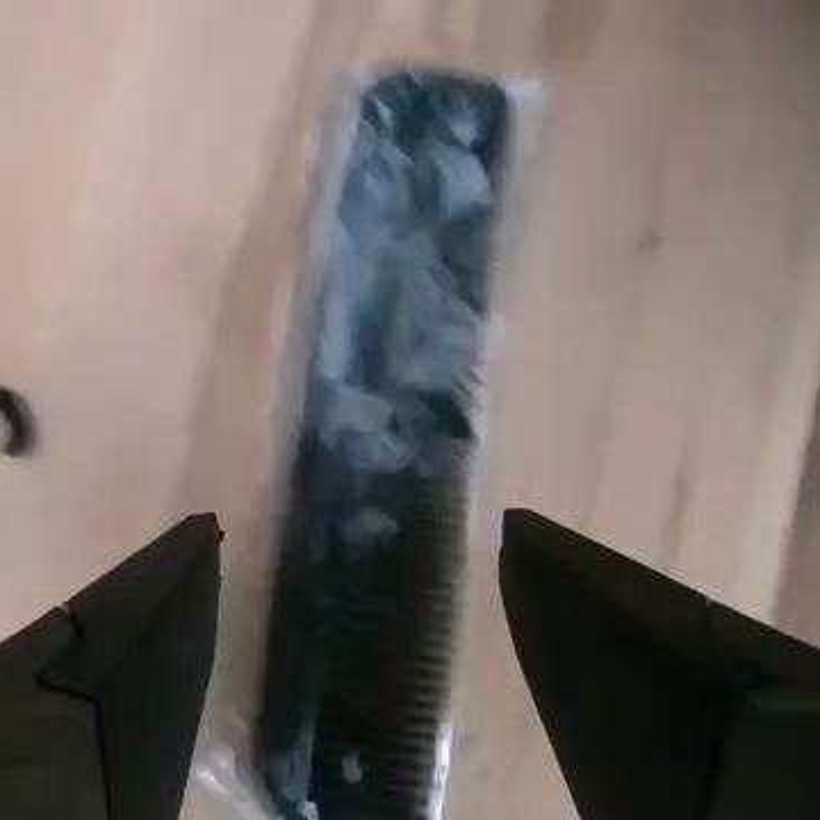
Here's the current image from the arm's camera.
Input: Approach-axis distance from fingertips to the flat black comb, please. (Unit: cm)
Output: 1.7 cm
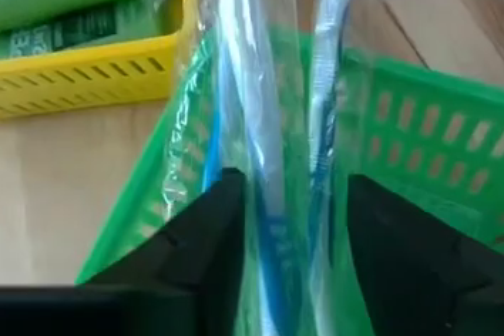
Input: Approach-axis distance from fingertips to the green basket located at (x=470, y=170), please. (Unit: cm)
Output: 3.8 cm
